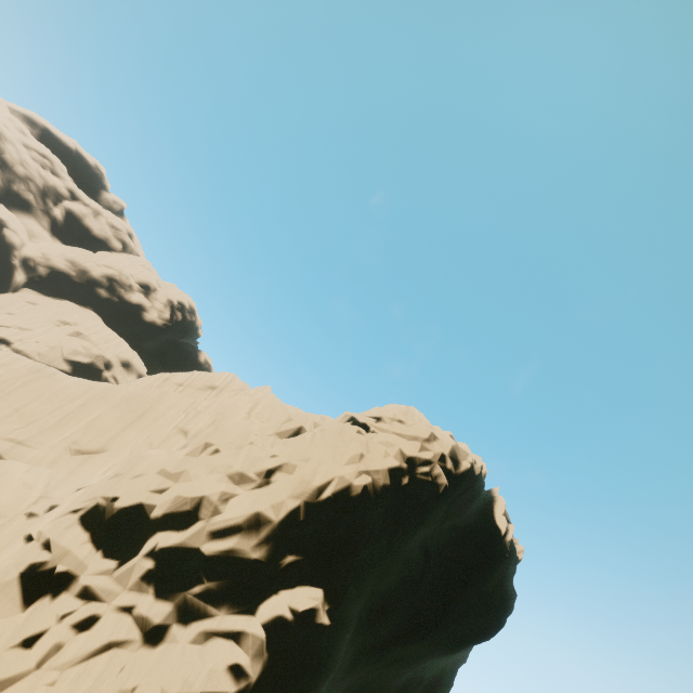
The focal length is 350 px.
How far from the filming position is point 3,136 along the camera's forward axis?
76.4 m

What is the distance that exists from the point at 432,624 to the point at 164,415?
22309 mm

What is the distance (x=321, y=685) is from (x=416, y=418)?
39.3 feet

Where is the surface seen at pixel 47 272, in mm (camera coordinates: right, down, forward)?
(-62753, -15546, 72625)

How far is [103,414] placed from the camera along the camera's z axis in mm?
24344

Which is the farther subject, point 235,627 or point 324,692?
point 324,692

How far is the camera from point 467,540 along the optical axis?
740 inches

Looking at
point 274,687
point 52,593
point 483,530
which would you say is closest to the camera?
point 274,687

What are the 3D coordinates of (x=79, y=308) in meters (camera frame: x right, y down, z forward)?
(-56.57, -8.15, 73.44)

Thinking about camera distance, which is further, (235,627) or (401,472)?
(401,472)

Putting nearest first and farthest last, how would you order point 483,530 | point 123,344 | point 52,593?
point 52,593 < point 483,530 < point 123,344

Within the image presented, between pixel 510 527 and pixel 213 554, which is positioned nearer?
pixel 213 554

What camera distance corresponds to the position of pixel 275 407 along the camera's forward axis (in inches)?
1029

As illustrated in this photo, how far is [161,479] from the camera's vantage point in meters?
14.7

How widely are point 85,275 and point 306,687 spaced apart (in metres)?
91.9

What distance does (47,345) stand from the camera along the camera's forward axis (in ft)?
194

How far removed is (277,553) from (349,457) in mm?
4406

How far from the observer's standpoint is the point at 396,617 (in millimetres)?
15477

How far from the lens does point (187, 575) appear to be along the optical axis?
1248 centimetres

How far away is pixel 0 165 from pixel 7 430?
8925 centimetres

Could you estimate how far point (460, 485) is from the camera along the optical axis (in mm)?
18609

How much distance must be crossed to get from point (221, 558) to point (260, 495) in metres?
2.38

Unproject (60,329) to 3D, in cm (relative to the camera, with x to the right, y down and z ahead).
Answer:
(-5282, -310, 6391)
